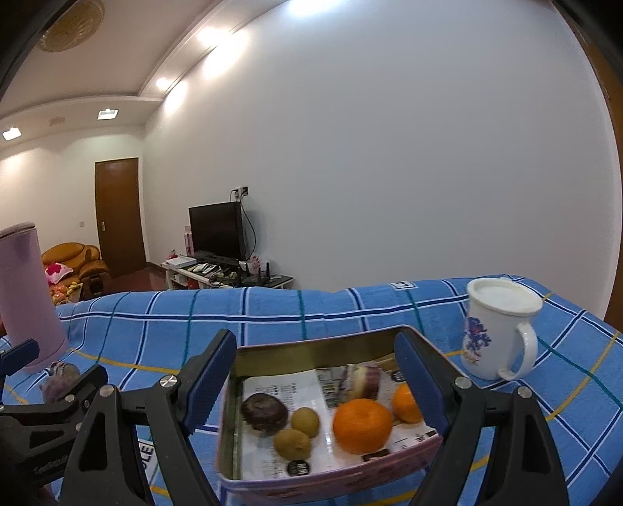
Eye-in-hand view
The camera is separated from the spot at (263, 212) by 165.7 centimeters.
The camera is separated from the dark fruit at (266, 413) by 16.9 centimeters.
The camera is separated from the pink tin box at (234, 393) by 19.9 centimeters.
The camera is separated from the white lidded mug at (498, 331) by 18.1 centimeters.
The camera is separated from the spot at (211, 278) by 161.1 centimeters.
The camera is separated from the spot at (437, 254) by 105.6 centimeters.
